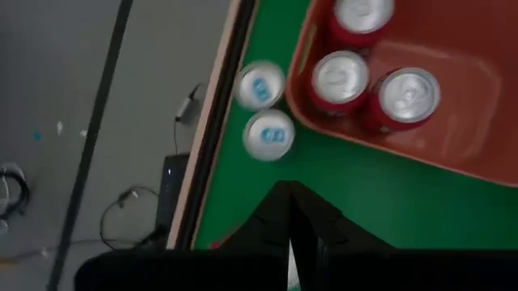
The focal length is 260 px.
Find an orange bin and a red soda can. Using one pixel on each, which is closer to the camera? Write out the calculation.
Orange bin: pixel (450, 37), depth ~ 33.3 cm
Red soda can: pixel (338, 82), depth ~ 26.7 cm
Depths: 26.7 < 33.3
Answer: red soda can
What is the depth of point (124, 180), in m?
1.416
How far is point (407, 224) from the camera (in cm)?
36.1
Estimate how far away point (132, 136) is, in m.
1.412
